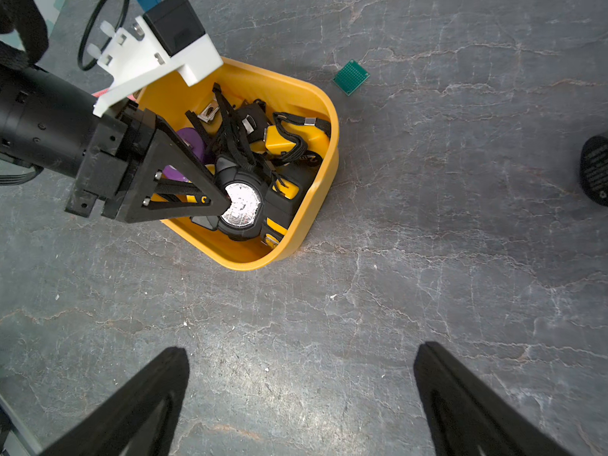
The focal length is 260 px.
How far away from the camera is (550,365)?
191 millimetres

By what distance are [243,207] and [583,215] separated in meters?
0.273

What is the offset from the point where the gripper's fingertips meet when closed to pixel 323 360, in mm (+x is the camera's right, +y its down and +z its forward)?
(19, 67, 145)

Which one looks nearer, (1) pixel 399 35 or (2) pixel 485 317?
(2) pixel 485 317

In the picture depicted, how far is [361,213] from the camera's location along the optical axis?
252 mm

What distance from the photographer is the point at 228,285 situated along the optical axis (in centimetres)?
28.6

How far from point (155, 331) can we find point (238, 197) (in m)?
0.197

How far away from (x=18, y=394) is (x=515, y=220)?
643mm

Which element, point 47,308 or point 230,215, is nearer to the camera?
point 230,215

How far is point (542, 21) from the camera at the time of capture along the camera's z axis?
22.7cm

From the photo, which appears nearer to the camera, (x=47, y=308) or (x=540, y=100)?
(x=540, y=100)

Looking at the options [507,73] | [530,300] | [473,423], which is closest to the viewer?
[473,423]

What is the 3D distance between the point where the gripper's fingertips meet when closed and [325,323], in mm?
155

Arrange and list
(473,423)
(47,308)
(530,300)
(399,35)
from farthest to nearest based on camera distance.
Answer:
(47,308) → (399,35) → (530,300) → (473,423)

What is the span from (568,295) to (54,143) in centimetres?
37.5

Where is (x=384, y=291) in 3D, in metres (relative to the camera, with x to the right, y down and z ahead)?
(0.073, 0.053, 0.234)

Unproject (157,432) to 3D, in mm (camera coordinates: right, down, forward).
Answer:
(-43, 56, 77)

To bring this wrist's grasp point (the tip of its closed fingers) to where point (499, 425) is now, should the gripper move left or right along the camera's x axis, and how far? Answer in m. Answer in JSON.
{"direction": "right", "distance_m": 0.044}

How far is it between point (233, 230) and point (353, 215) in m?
0.118

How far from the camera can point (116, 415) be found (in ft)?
0.193

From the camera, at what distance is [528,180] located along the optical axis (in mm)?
213

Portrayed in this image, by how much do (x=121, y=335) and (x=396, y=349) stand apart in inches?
12.84

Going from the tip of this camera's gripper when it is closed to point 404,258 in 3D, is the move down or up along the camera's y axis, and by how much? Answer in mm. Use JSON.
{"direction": "up", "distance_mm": 23}

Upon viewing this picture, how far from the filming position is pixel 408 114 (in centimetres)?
25.3

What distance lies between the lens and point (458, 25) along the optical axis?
0.823 ft

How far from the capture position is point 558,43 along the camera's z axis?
22.1 centimetres

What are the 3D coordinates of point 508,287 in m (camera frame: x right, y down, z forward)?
(0.162, 0.044, 0.206)
